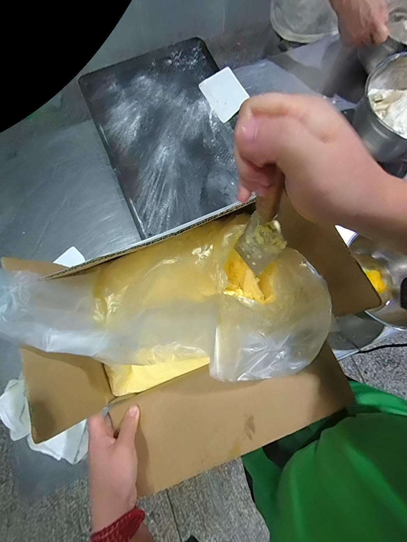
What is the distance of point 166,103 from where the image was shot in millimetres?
662

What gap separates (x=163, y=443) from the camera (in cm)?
35.0

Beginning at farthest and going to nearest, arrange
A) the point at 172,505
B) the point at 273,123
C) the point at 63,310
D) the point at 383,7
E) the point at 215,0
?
the point at 215,0 > the point at 172,505 > the point at 383,7 > the point at 63,310 > the point at 273,123

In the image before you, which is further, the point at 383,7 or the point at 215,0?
the point at 215,0

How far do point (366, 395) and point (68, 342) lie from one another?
0.506 m

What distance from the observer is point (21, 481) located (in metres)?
1.071

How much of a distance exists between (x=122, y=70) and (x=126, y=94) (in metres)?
0.095

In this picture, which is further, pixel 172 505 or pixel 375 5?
pixel 172 505

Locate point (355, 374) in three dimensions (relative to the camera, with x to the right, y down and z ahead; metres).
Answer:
(0.792, 0.541, 1.199)

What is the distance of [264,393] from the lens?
364 mm

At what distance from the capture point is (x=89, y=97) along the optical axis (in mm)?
648

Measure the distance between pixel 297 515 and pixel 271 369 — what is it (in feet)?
0.506

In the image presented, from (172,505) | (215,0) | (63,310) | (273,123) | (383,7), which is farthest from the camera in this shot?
(215,0)

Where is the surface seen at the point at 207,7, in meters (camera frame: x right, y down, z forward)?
(0.024, -1.619, 1.411)

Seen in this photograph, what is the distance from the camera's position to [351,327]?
525 mm

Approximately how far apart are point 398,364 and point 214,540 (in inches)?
48.59

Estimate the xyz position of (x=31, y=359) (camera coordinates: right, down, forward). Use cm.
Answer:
(-21.6, 11.1, 28.9)

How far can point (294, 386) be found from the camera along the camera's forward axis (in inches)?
14.24

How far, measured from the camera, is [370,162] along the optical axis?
0.498 ft

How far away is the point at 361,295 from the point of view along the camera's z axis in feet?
0.976

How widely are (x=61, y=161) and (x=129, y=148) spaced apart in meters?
0.197

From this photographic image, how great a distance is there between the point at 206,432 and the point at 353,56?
3.221 ft

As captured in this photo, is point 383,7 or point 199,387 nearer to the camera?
point 199,387
